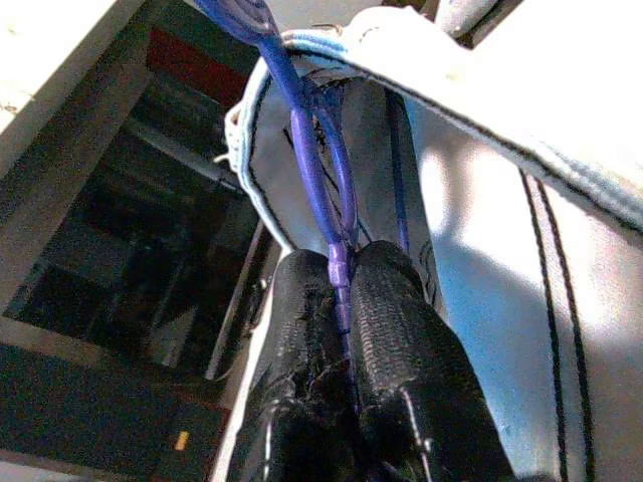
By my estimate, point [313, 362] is 61 mm from the camera.
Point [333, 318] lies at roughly 70 mm from the camera.
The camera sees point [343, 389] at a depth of 61 mm.
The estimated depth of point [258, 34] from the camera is 69 mm.
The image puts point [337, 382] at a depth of 61 mm.
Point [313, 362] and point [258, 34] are 55 mm apart.
